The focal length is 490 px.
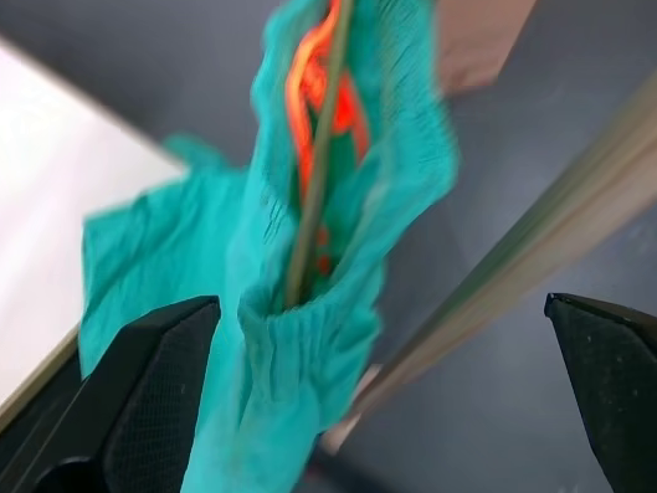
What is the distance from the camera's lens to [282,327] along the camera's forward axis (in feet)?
0.34

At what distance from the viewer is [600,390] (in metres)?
0.09

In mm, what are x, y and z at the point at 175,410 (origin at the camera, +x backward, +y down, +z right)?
(-79, 27, -25)

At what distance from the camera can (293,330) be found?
0.11 metres

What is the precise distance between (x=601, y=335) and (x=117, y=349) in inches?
3.23

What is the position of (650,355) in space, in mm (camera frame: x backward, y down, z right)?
(-73, 17, 49)

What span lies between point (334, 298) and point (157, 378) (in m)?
0.05

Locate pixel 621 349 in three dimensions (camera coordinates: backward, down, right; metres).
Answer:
(-0.080, 0.017, 0.049)

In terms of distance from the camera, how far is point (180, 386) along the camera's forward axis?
8.2 centimetres

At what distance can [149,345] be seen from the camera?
75 mm

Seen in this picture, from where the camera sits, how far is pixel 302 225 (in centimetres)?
12.5

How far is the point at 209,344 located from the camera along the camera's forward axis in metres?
0.10

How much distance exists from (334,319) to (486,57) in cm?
77.0

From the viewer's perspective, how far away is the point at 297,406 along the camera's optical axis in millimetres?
129

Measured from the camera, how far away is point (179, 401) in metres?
0.08
